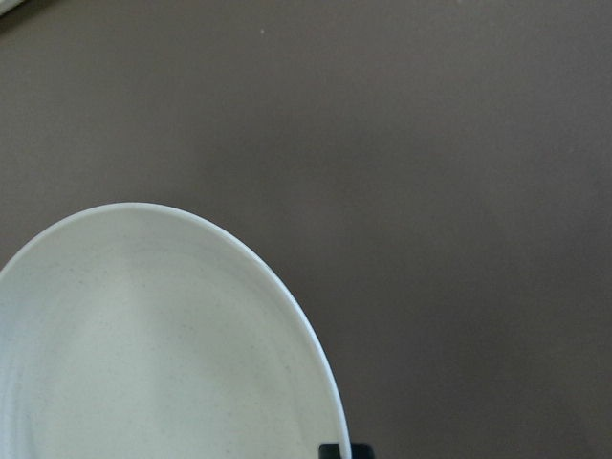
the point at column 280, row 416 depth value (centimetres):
18.6
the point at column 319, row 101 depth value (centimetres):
22.2
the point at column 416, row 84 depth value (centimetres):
20.5
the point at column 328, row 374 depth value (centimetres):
19.1
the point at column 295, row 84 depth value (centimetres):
22.8
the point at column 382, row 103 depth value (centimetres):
21.0
